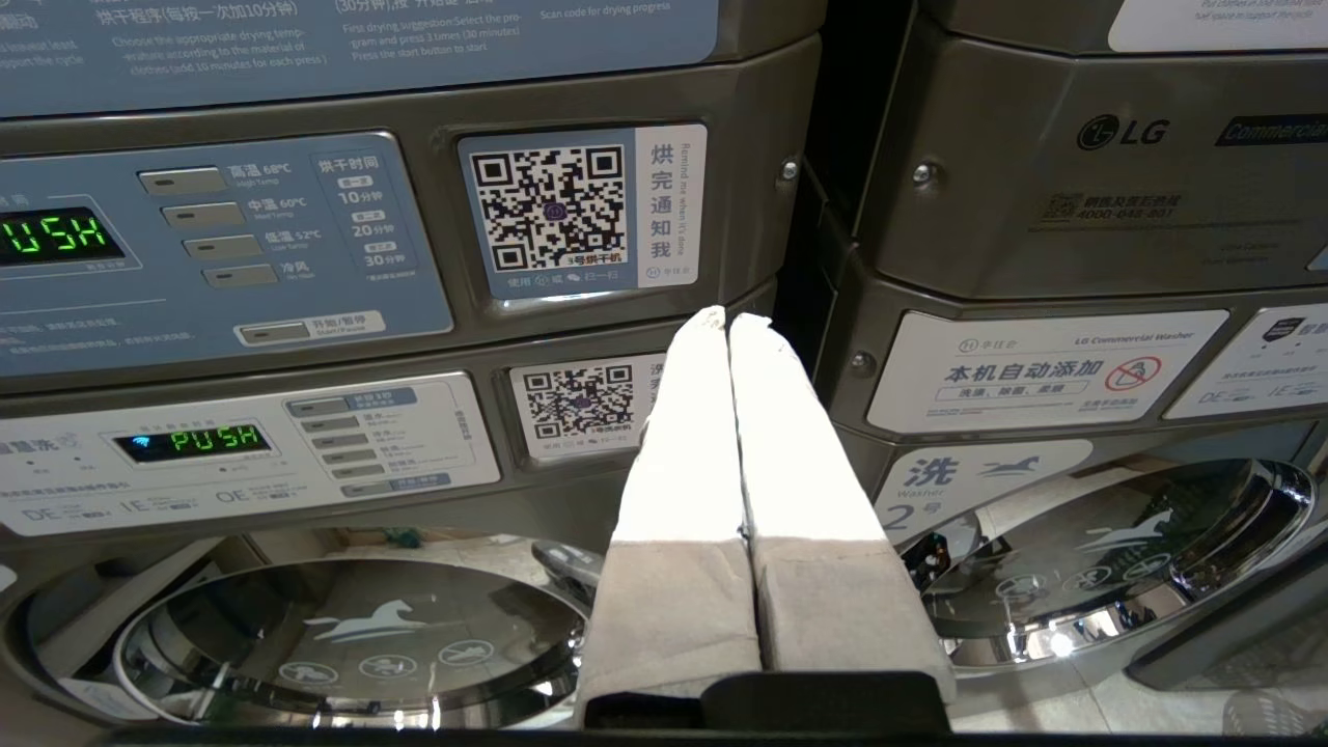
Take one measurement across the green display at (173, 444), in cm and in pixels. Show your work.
Physical span ≈ 7.2 cm
Opposite edges: (123, 450), (264, 436)
Span in the image = sqrt((264 - 123)^2 + (450 - 436)^2) = 142 px
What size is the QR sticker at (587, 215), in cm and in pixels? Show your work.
Physical span ≈ 10.0 cm
Opposite edges: (474, 222), (703, 208)
Span in the image = sqrt((703 - 474)^2 + (222 - 208)^2) = 229 px
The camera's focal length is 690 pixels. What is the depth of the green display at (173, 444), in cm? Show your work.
Depth = focal length * physical span / span in the image = 690 * 7.2 / 142 = 35.0 cm
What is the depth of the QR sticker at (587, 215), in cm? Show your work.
Depth = focal length * physical span / span in the image = 690 * 10.0 / 229 = 30.1 cm
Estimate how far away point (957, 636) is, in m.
0.816
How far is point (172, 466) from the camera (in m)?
0.375
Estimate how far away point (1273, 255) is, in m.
0.359
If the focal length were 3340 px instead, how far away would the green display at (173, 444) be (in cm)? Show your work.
Depth = focal length * physical span / span in the image = 3340 * 7.2 / 142 = 169.4 cm
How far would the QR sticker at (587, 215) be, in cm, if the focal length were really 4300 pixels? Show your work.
Depth = focal length * physical span / span in the image = 4300 * 10.0 / 229 = 187.8 cm
